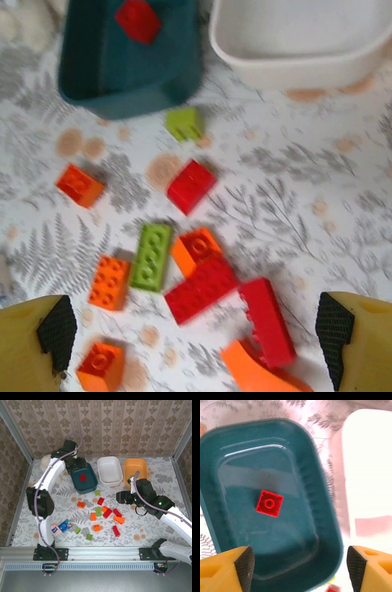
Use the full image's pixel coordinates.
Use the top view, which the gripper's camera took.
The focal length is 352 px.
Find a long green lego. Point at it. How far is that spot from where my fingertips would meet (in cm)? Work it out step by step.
Where the fingertips would meet: at (196, 309), depth ≈ 9.3 cm
Long green lego: at (152, 256), depth ≈ 34.1 cm
Ahead = object depth − fingertip depth = 34.1 − 9.3 = 24.8 cm
Right of the fingertips ≈ -4.0 cm
Down from the fingertips ≈ 4.2 cm
Distance = √(ahead² + right² + down²) = √(24.8² + (-4.0)² + 4.2²) = 25.5 cm
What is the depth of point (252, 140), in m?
0.352
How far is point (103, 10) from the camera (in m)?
0.485
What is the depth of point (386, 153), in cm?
30.1
